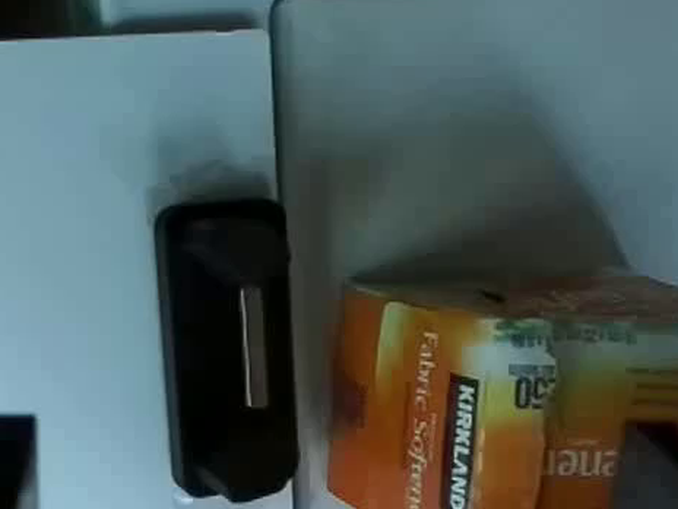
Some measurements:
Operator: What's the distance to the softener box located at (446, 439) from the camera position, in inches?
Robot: Close to 18.0 in.
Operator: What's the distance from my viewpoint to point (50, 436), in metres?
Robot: About 0.474 m.
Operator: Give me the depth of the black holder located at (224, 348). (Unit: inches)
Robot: Looks like 19.4 in.
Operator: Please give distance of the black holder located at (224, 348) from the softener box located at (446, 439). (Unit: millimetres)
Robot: About 108 mm.
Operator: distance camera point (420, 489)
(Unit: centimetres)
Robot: About 47.2 cm.
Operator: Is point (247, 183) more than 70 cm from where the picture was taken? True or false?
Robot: false
